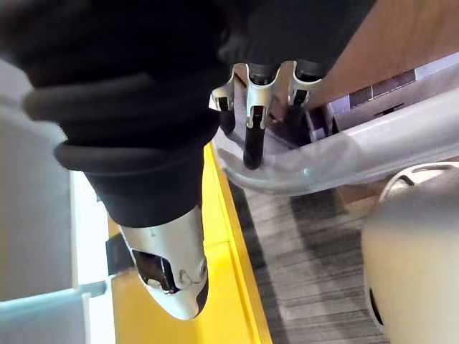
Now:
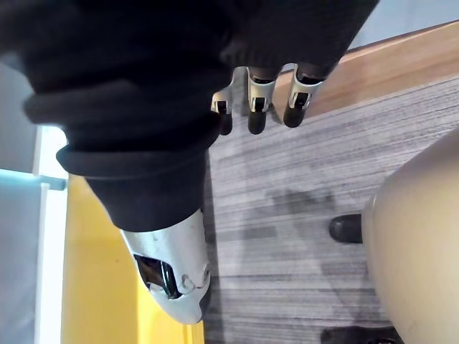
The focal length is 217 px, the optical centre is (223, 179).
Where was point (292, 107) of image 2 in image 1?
on the gripper
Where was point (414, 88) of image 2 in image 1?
out of view
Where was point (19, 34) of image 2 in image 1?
on the gripper
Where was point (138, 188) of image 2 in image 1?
on the gripper
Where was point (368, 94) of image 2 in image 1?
out of view
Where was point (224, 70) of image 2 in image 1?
on the gripper
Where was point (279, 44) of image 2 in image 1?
on the gripper
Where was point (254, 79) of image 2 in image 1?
on the gripper
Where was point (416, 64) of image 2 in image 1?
out of view
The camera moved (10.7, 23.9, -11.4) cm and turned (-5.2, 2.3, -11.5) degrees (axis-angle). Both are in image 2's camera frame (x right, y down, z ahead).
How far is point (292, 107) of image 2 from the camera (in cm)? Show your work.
Match in image 1: it moves with the camera, so can't triangulate
Estimated depth ≈ 15.5 cm
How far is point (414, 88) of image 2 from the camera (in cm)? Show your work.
Match in image 1: out of view, so can't triangulate
Estimated depth ≈ 53.5 cm
